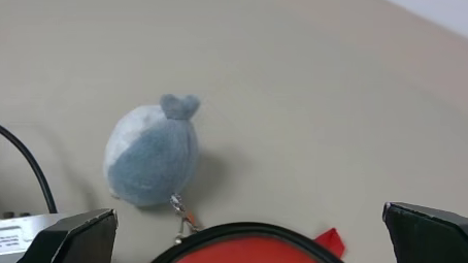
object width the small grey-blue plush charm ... 3 inches
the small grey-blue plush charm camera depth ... 11 inches
